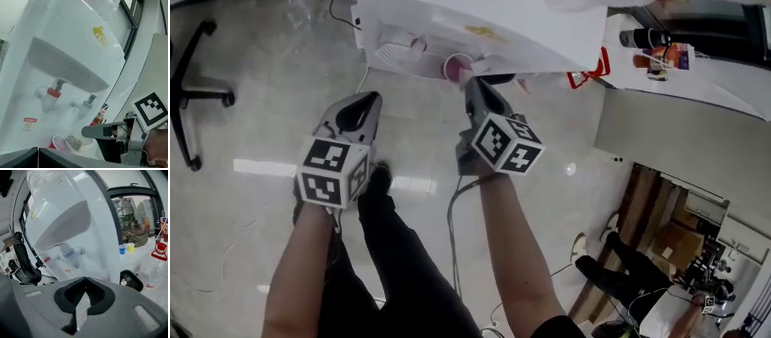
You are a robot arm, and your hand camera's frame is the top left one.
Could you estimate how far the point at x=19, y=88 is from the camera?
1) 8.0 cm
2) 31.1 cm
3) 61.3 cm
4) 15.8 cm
4
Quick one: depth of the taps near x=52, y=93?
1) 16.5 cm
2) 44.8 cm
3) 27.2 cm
1
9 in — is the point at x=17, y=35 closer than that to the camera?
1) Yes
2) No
1
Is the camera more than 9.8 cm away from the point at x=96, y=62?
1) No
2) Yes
2
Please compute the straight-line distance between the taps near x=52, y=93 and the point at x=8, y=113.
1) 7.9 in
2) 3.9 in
2
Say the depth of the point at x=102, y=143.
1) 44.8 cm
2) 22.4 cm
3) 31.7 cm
2
